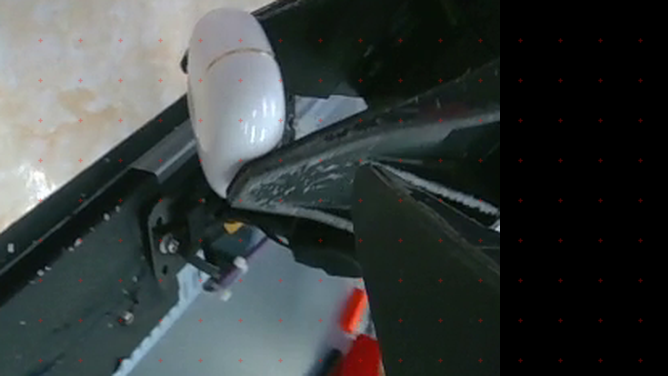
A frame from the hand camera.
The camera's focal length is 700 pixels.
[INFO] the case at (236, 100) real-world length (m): 0.044
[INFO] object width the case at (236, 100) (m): 0.025
